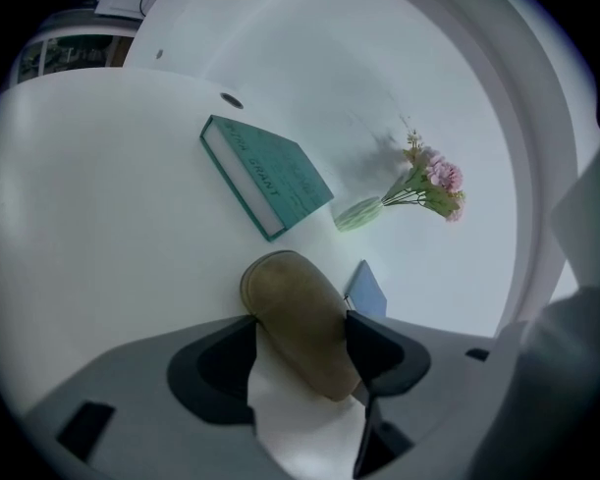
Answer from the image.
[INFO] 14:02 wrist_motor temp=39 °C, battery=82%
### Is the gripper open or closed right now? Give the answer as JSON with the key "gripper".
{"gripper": "open"}

### Is it the case that pixel x=272, y=328 is closer to the camera than pixel x=419, y=307? (Y/N)
Y

### Please compare pixel x=354, y=213 and the case at x=304, y=322 and say which is nearer to the camera.
the case at x=304, y=322

### How far from the camera would you say pixel x=322, y=143 is?
13.2 inches

### Pixel x=360, y=172 — depth?
13.5 inches

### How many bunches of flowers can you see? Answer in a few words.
Just one bunch

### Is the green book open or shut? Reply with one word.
Shut

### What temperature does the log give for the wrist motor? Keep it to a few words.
39 °C

